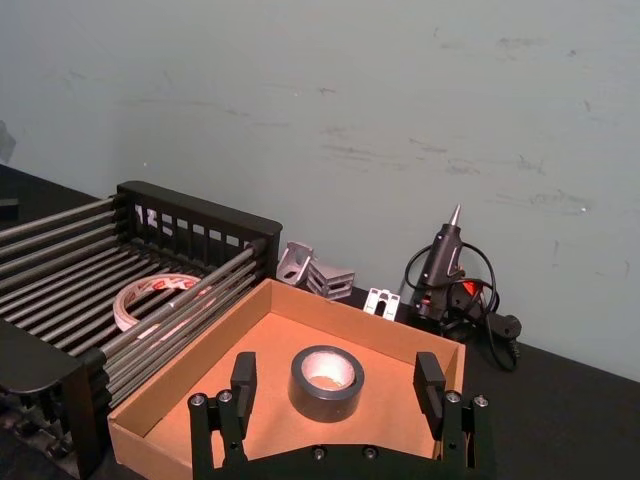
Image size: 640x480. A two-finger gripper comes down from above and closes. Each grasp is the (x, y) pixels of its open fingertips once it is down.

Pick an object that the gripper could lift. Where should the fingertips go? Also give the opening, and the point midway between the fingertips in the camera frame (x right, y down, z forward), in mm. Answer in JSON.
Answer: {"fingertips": [[276, 379], [372, 397]], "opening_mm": 80, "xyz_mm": [2, 117, 322]}

